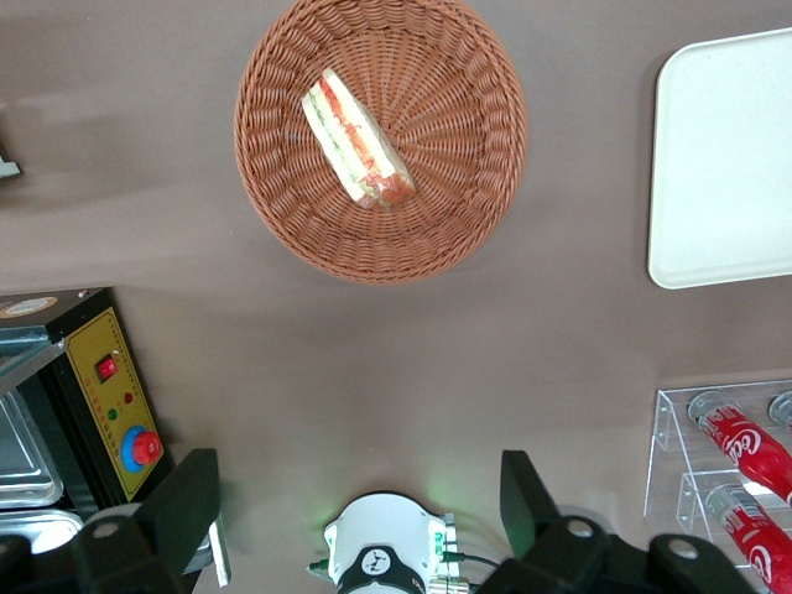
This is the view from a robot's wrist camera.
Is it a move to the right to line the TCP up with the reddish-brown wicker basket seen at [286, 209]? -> no
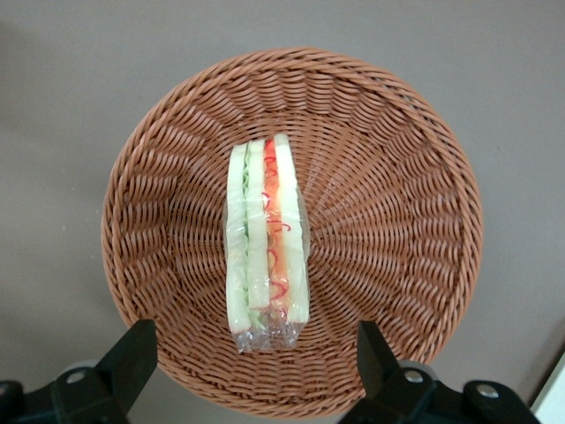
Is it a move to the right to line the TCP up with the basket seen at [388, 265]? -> yes
